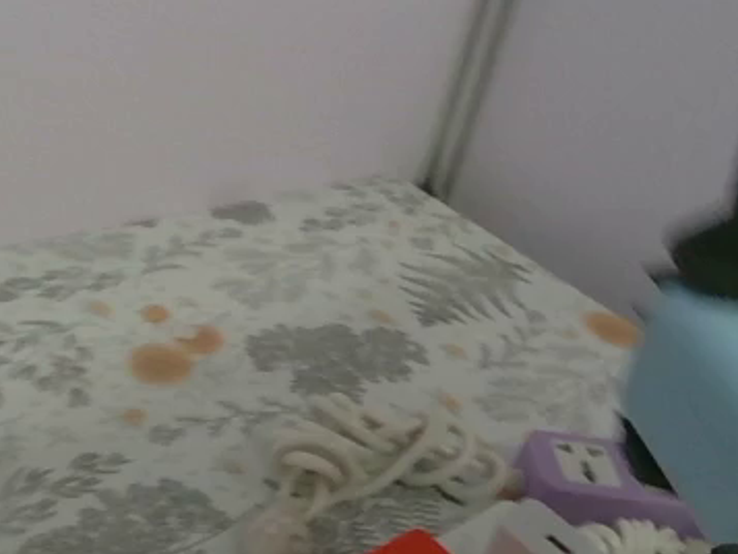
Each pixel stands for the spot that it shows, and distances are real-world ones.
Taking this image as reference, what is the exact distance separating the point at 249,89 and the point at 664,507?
41.6 cm

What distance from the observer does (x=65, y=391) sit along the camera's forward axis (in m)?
0.51

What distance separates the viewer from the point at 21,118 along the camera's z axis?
56.8 cm

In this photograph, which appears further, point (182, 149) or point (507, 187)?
point (507, 187)

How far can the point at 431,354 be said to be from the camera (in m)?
0.63

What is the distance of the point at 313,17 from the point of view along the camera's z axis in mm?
703

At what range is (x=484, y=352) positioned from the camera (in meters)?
0.65

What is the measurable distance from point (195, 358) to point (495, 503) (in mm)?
201

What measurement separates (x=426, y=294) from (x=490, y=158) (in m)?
0.23

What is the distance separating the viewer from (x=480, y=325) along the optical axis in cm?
68.1

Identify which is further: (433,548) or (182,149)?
(182,149)

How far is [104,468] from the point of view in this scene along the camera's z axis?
1.515 ft

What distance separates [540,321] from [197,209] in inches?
11.28

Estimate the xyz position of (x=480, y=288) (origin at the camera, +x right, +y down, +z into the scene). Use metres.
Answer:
(0.086, 0.009, 0.730)

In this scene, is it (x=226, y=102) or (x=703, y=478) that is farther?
(x=226, y=102)

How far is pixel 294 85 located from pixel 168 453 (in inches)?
13.95

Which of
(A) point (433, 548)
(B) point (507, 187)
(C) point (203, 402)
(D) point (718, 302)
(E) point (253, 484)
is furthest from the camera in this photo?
(B) point (507, 187)

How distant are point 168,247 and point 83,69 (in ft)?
0.49

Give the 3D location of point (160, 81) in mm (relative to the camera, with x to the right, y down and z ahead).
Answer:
(-151, -141, 630)

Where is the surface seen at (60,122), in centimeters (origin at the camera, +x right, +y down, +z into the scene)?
(-21.1, -10.5, 59.1)

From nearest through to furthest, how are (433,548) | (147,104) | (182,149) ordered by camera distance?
(433,548), (147,104), (182,149)

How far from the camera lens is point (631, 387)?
0.19 metres

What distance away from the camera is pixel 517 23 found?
2.713 ft
